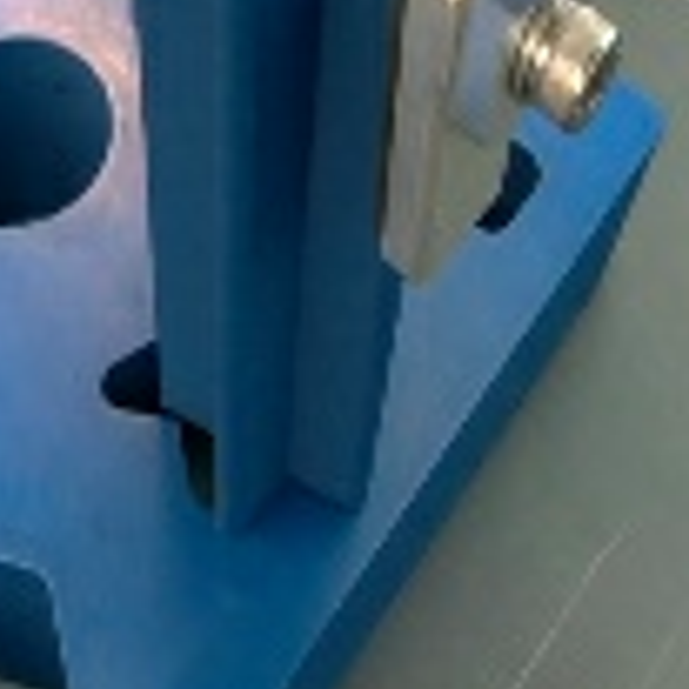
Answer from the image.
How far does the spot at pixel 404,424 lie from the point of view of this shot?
roughly 8.2 inches

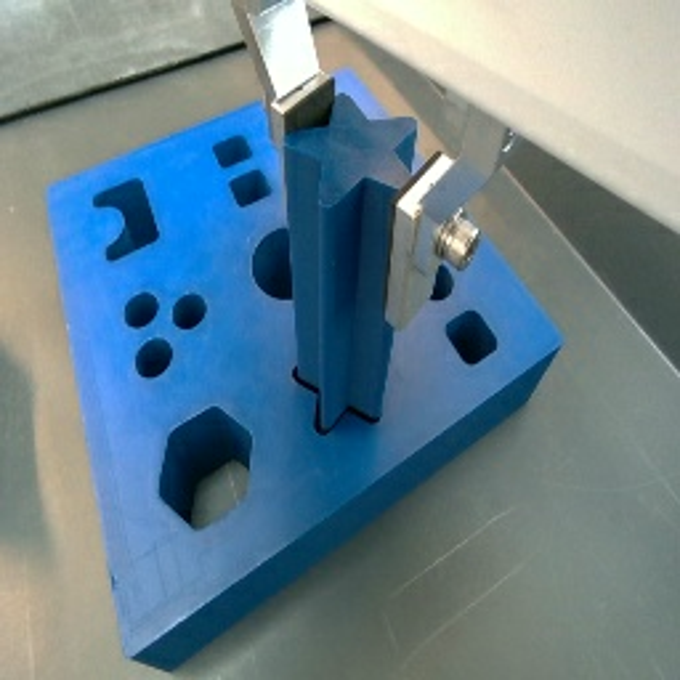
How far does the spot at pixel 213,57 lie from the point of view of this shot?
roughly 16.8 inches

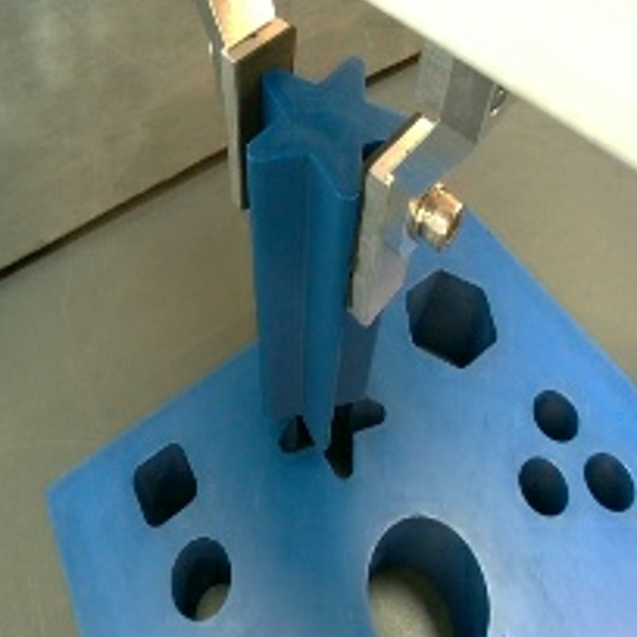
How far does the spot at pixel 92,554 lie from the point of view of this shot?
roughly 7.0 inches

